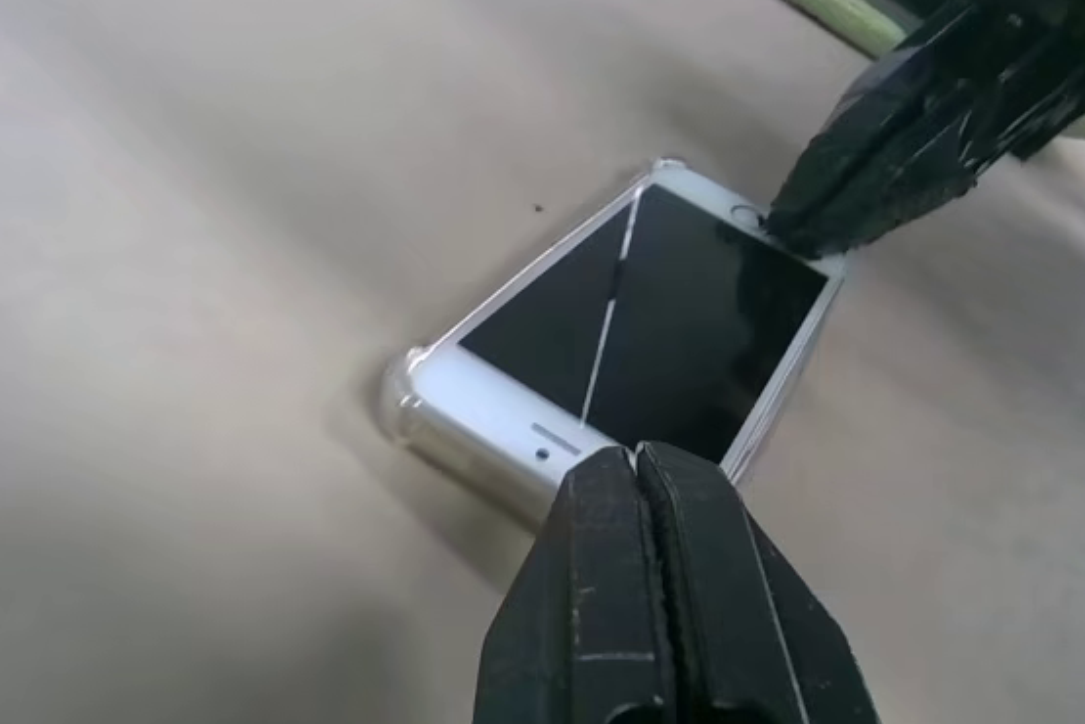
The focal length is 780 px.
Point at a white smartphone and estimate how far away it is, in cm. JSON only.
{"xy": [534, 380], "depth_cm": 12.9}
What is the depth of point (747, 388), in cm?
14.4
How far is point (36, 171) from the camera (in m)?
0.13
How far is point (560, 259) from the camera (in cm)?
15.2
